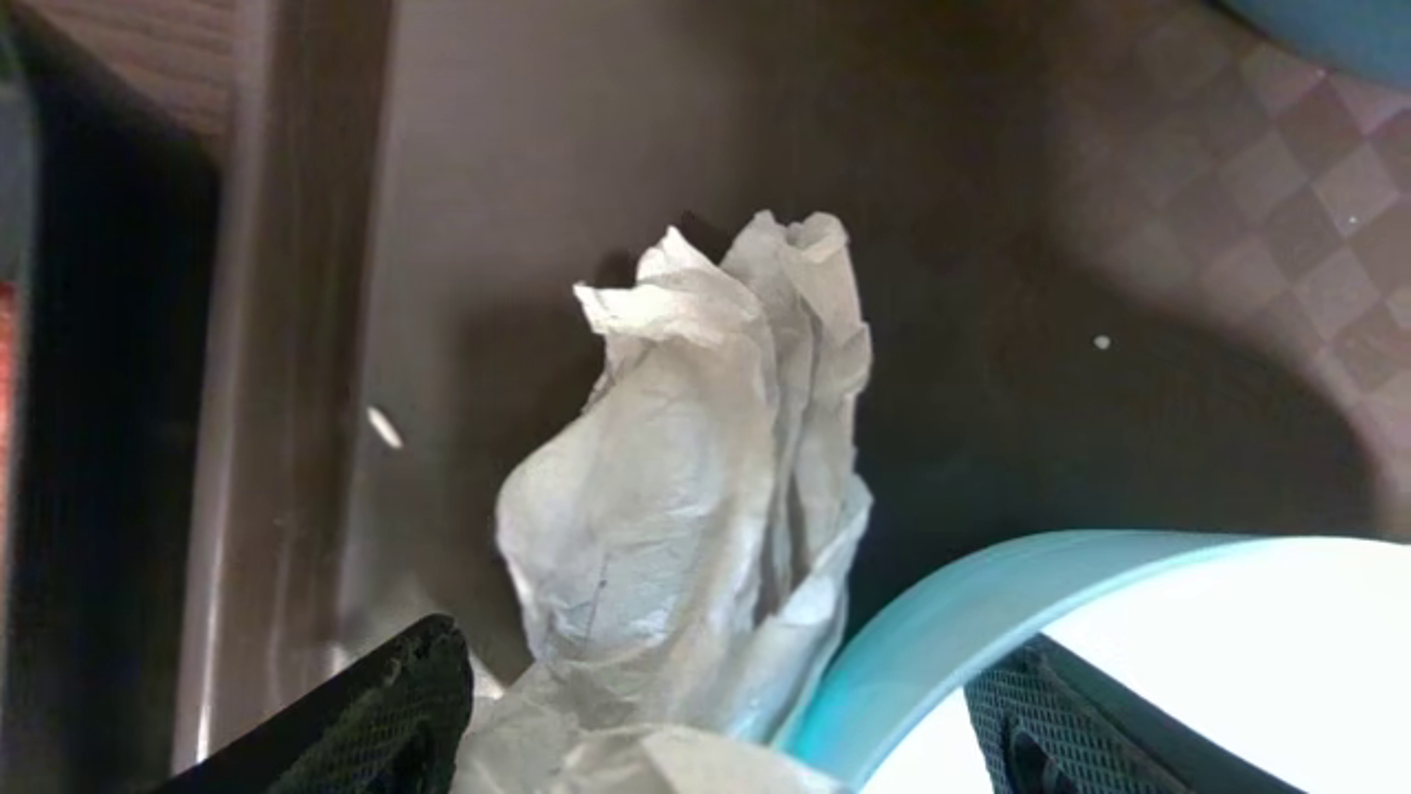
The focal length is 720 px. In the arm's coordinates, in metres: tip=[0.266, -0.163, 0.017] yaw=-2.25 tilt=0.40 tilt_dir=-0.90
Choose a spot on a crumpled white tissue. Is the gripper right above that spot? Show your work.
Crumpled white tissue: pixel (686, 508)
Going straight down, the gripper lands at: (703, 651)
Offset right in the image ~ -0.002 m
Offset up in the image ~ 0.019 m
Image right, in the arm's axes = (cos(yaw), sin(yaw)) = (cos(-2.25), sin(-2.25)) = (-0.628, -0.778)
Image up, in the arm's axes = (-sin(yaw), cos(yaw)) = (0.778, -0.628)
Move = offset right * image right + offset up * image up = -0.002 * (-0.628, -0.778) + 0.019 * (0.778, -0.628) = (0.016, -0.010) m
Goal = tip + move = (0.266, -0.163) + (0.016, -0.010) = (0.282, -0.173) m
Length of the move = sqrt(0.016**2 + (-0.010)**2) = 0.019 m
Lined up (within 0.02 m)? 0.019 < 0.02, so yes
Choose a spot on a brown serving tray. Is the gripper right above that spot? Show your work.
Brown serving tray: pixel (554, 177)
Going straight down, the gripper lands at: (703, 651)
Offset right in the image ~ -0.022 m
Offset up in the image ~ 0.067 m
Image right, in the arm's axes = (cos(yaw), sin(yaw)) = (cos(-2.25), sin(-2.25)) = (-0.628, -0.778)
Image up, in the arm's axes = (-sin(yaw), cos(yaw)) = (0.778, -0.628)
Move = offset right * image right + offset up * image up = -0.022 * (-0.628, -0.778) + 0.067 * (0.778, -0.628) = (0.066, -0.025) m
Goal = tip + move = (0.266, -0.163) + (0.066, -0.025) = (0.332, -0.188) m
Length of the move = sqrt(0.066**2 + (-0.025)**2) = 0.071 m
Lined up (within 0.02 m)? 0.071 >= 0.02, so no
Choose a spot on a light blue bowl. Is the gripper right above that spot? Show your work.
Light blue bowl: pixel (993, 596)
Going straight down, the gripper lands at: (703, 651)
Offset right in the image ~ 0.039 m
Offset up in the image ~ 0.008 m
Image right, in the arm's axes = (cos(yaw), sin(yaw)) = (cos(-2.25), sin(-2.25)) = (-0.628, -0.778)
Image up, in the arm's axes = (-sin(yaw), cos(yaw)) = (0.778, -0.628)
Move = offset right * image right + offset up * image up = 0.039 * (-0.628, -0.778) + 0.008 * (0.778, -0.628) = (-0.018, -0.035) m
Goal = tip + move = (0.266, -0.163) + (-0.018, -0.035) = (0.248, -0.198) m
Length of the move = sqrt((-0.018)**2 + (-0.035)**2) = 0.039 m
Lined up (within 0.02 m)? 0.039 >= 0.02, so no
